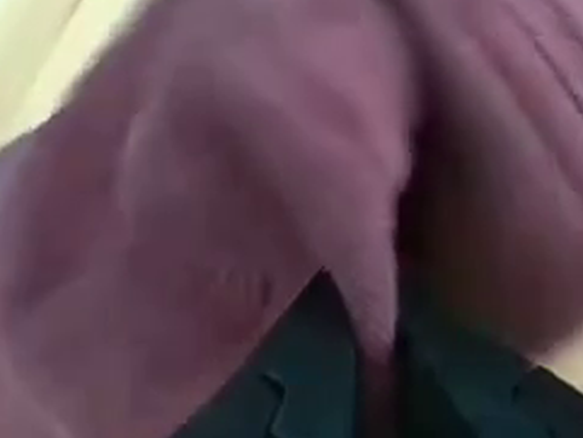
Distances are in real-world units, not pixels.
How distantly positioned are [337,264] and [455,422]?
0.099 feet

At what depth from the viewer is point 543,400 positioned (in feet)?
0.225

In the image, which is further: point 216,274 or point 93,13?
point 93,13

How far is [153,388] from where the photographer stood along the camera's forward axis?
119 mm

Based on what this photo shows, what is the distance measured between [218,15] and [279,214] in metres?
0.028

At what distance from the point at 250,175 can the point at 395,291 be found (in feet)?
0.080

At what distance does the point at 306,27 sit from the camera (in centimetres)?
10.2

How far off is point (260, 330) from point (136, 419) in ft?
0.089

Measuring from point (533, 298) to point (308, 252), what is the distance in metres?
0.032

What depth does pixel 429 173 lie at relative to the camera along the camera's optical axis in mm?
106

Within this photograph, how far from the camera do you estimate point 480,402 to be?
68mm

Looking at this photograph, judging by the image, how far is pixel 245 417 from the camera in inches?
2.60

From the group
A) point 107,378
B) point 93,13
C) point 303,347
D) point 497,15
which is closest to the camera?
point 303,347

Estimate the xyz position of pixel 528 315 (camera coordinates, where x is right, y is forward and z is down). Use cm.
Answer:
(3.2, 10.7, 1.3)

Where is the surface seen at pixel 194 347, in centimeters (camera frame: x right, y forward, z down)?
(-1.4, 11.5, 1.8)

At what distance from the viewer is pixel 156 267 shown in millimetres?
115

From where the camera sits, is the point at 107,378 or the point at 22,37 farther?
the point at 22,37

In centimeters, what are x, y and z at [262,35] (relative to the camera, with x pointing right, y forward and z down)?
(-0.4, 10.2, -2.4)

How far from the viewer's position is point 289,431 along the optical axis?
0.064m

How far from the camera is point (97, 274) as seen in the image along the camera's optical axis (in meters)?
0.122

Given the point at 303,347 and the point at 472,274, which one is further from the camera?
the point at 472,274

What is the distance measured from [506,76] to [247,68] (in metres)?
0.034

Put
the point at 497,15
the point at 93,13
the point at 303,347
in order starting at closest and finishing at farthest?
the point at 303,347 → the point at 497,15 → the point at 93,13
